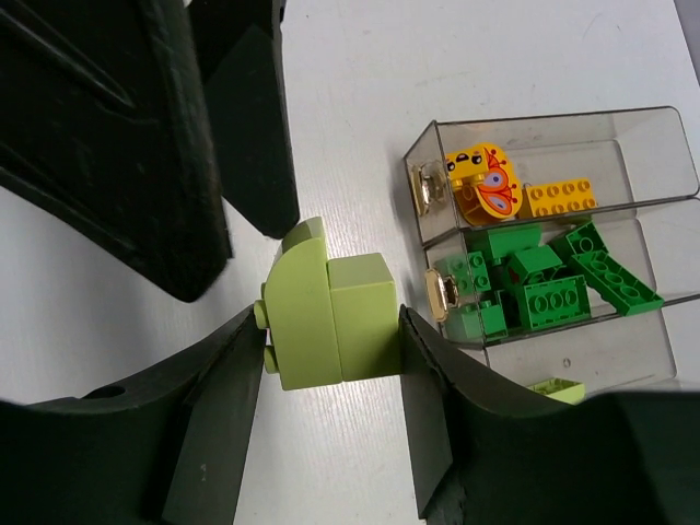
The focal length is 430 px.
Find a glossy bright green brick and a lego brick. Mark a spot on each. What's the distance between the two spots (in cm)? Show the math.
Glossy bright green brick: pixel (552, 303), depth ≈ 32.0 cm
Lego brick: pixel (608, 278), depth ≈ 33.1 cm
Gap across the image ≈ 5.3 cm
Depth gap = 33.1 - 32.0 = 1.1 cm
Total distance = √(gap across the image² + depth gap²) = √(5.3² + 1.1²) = 5.4 cm
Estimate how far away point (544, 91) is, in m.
0.402
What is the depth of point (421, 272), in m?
0.350
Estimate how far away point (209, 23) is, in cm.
14.6
